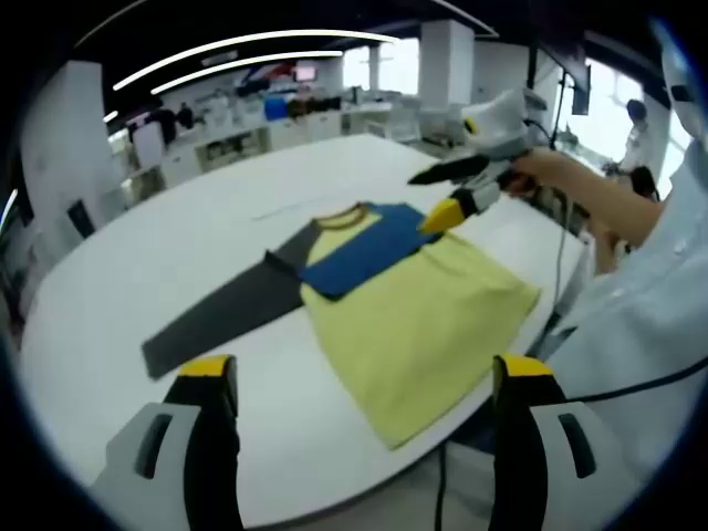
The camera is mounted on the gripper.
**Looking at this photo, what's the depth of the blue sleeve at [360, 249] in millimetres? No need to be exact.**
440

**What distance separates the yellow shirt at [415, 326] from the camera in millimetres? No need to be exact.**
315

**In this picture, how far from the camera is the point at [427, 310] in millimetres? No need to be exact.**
336

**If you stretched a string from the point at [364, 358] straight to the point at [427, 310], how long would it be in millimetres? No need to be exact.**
121

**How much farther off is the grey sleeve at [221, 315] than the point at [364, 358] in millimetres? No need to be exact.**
42

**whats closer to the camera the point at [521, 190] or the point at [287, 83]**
point at [521, 190]

